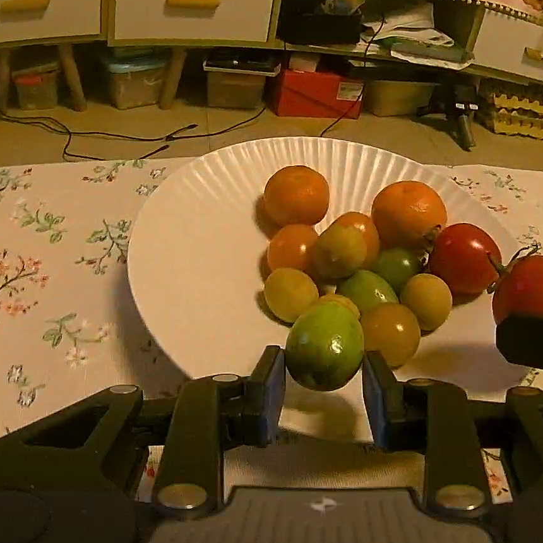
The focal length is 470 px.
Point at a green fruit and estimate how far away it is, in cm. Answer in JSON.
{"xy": [326, 353], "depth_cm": 14.8}
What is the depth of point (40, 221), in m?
0.25
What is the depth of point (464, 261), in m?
0.23
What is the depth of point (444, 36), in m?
1.12
